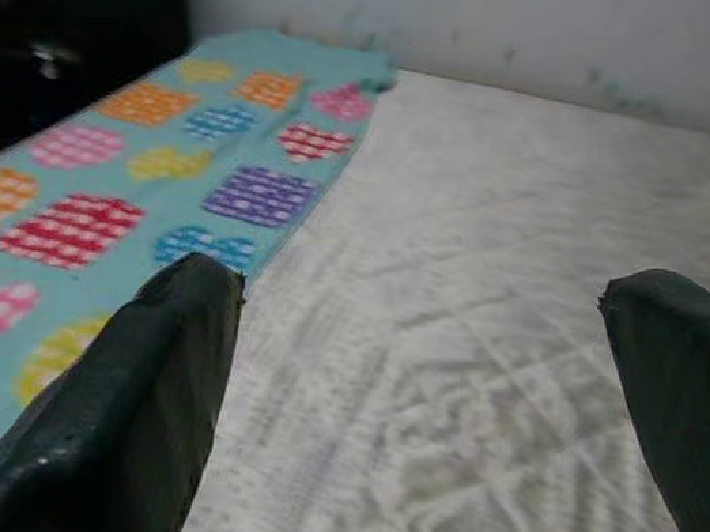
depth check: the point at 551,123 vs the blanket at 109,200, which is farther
point at 551,123
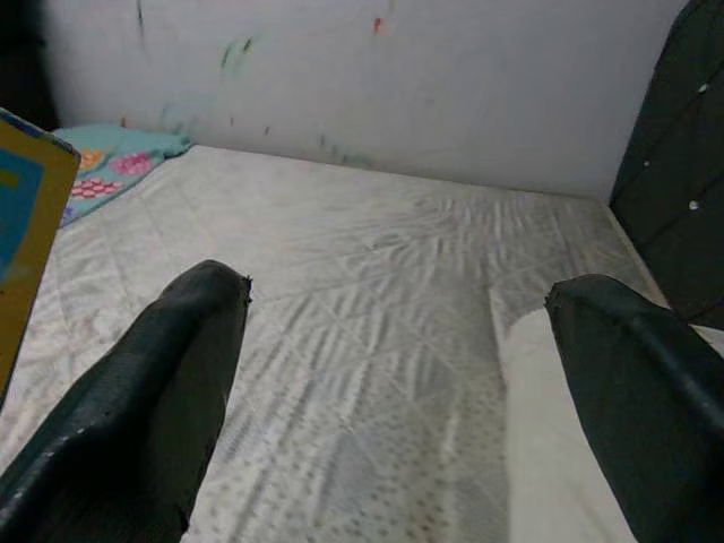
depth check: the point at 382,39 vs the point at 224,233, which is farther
point at 382,39
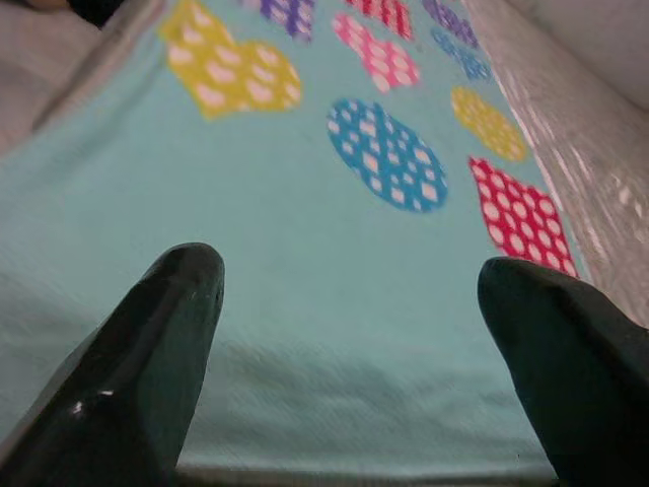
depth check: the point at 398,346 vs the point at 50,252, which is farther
point at 398,346
